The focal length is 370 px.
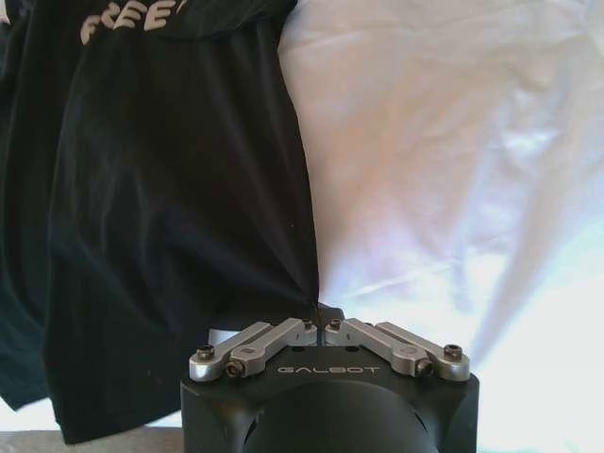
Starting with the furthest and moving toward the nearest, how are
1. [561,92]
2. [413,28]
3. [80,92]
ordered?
1. [80,92]
2. [413,28]
3. [561,92]

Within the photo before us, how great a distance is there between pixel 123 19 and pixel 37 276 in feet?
1.068

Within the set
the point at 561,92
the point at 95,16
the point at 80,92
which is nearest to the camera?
the point at 561,92

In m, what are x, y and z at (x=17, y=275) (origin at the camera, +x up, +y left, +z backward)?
(-0.040, 0.241, -0.315)

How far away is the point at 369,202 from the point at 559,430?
0.600 ft

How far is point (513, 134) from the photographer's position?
0.256m

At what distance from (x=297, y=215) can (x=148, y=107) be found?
0.193m

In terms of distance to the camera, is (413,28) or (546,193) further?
(413,28)

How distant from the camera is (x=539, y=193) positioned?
242 millimetres

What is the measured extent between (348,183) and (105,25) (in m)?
0.390

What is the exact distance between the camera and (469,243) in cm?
24.4

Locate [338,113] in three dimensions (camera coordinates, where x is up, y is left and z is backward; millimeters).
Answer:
(93, -33, -300)

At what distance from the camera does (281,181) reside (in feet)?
0.926

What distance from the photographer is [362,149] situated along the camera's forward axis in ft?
0.921

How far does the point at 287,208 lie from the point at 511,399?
19.2 centimetres

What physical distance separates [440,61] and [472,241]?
15.2 cm

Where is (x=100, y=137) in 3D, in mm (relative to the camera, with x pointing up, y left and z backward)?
(80, 173, -324)

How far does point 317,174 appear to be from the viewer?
0.930 feet

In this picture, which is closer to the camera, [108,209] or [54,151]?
[108,209]

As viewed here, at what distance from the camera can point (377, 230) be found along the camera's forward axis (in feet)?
0.844

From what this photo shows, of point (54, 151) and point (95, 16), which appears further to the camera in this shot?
point (95, 16)

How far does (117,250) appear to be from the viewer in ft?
0.917

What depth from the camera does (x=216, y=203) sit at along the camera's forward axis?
0.284m
